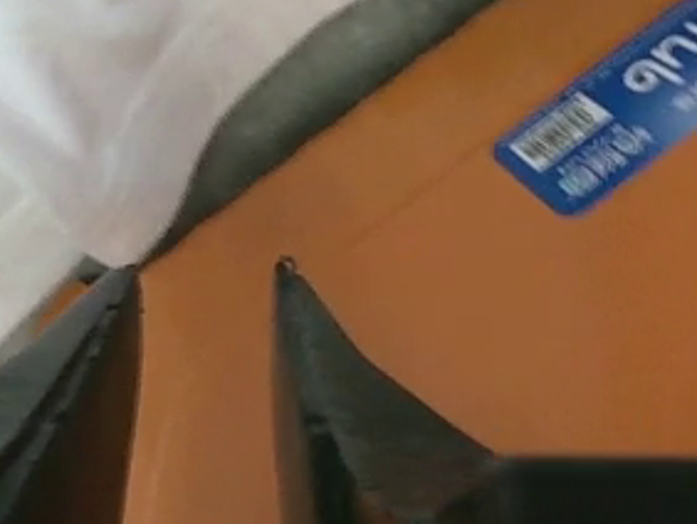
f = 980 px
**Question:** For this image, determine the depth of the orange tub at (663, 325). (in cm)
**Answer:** 16.7 cm

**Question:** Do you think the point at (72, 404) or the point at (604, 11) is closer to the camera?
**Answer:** the point at (72, 404)

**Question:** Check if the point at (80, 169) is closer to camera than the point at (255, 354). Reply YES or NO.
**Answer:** NO

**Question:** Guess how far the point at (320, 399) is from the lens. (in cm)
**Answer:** 9.5 cm

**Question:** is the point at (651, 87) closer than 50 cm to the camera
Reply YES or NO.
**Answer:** YES

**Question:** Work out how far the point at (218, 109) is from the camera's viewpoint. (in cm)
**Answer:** 24.5 cm

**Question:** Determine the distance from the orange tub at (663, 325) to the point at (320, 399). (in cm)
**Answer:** 9.0 cm

